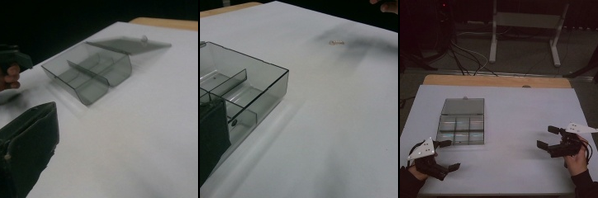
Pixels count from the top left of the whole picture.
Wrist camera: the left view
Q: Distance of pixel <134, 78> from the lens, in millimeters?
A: 342 millimeters
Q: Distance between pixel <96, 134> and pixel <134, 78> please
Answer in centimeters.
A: 13.7 centimeters
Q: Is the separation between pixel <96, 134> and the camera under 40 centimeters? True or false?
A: true
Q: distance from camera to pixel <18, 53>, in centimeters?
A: 37.4 centimeters
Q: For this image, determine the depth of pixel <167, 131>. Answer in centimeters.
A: 22.5 centimeters
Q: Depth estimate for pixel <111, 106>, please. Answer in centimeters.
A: 30.4 centimeters
